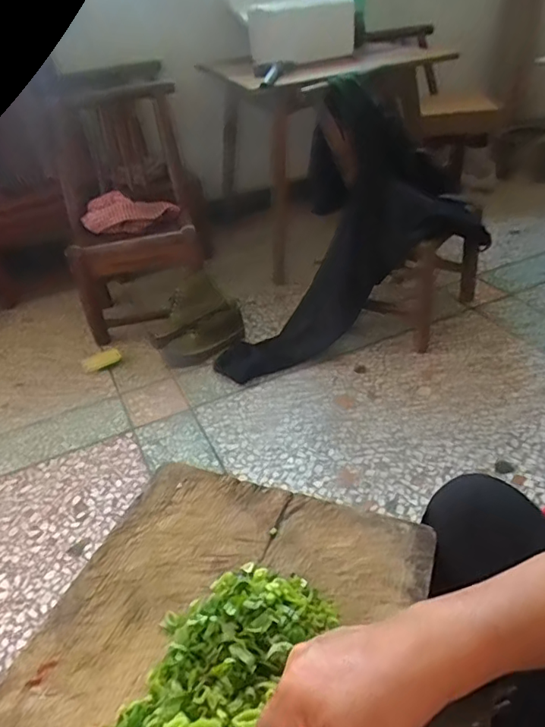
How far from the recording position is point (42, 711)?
1.406 feet

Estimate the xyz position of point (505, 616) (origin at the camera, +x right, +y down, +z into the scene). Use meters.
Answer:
(0.132, 0.144, 0.302)

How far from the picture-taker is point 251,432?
122.3 centimetres

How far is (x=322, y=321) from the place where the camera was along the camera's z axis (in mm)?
1605

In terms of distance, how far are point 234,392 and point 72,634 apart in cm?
87.6

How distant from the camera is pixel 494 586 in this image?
0.322 metres

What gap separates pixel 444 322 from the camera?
143.4cm

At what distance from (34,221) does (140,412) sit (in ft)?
2.700

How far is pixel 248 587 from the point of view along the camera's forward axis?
47.6 cm

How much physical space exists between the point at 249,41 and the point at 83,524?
145.2cm

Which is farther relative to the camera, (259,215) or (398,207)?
(259,215)

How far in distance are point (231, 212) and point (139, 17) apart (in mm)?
651

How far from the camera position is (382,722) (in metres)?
0.282

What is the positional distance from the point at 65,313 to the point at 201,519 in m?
1.281

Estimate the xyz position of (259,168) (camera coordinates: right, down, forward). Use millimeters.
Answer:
(-40, -619, 1691)

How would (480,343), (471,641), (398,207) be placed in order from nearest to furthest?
(471,641)
(398,207)
(480,343)

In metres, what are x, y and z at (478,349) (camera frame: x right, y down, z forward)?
(0.526, -0.036, 1.358)

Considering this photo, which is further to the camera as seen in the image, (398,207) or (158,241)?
(158,241)

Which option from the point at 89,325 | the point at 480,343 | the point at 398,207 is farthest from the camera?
the point at 89,325

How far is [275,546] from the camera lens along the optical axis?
54.3 centimetres

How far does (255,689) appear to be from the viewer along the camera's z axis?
1.357ft

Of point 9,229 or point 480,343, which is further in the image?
point 9,229

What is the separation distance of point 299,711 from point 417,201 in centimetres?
106.7
